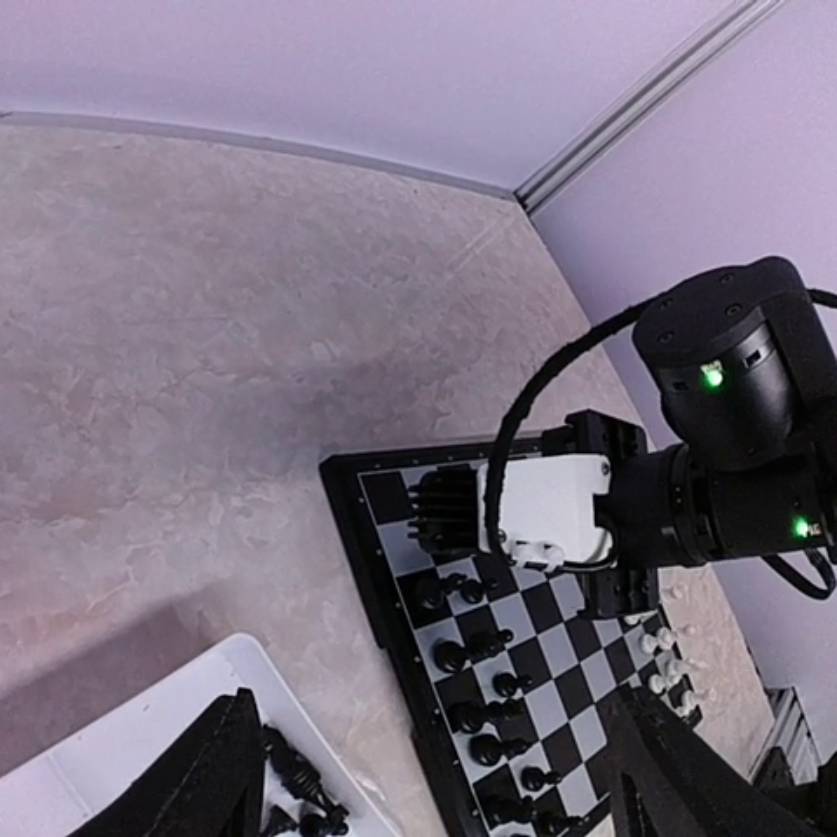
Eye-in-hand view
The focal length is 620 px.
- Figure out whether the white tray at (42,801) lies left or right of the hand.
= left
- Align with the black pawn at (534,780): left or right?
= right
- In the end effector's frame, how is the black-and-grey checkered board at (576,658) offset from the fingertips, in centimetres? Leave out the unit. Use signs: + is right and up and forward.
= (10.4, -23.5, 22.1)
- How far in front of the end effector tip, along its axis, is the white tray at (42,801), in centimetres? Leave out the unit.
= 3.5
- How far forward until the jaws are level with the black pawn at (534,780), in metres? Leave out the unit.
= 0.130
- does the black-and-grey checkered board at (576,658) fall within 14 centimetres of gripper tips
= No
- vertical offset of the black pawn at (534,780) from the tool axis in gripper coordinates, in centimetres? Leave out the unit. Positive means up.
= -24.5
